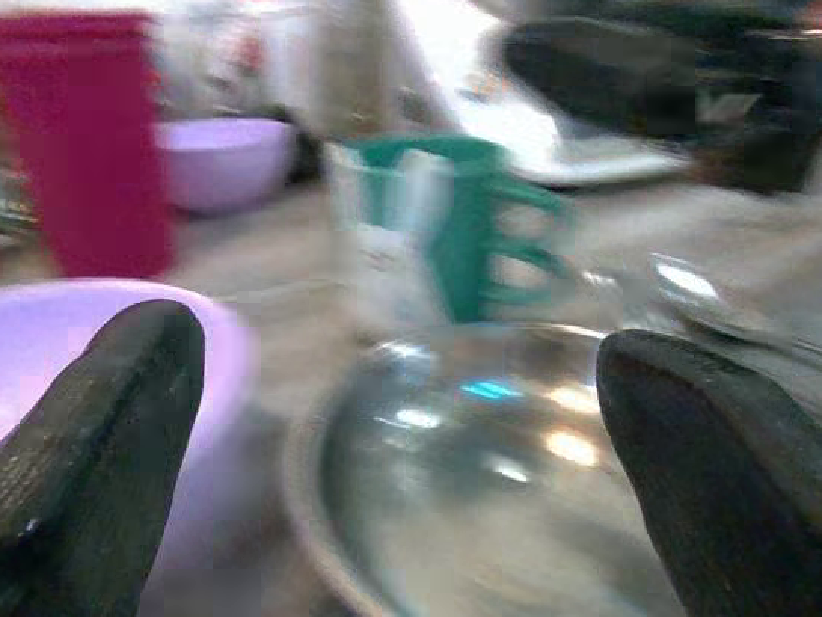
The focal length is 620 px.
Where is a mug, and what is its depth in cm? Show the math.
Pixel: (420, 201)
Edge pixels: (344, 242), (567, 209)
Span in the image = √((567 - 344)² + (242 - 209)²) = 225 px
Real span ≈ 9.6 cm
Distance = focal length × real span / span in the image = 620 × 9.6 / 225 = 26.5 cm
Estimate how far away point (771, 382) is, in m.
0.074
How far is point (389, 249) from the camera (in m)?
0.260
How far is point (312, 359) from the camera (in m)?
0.284
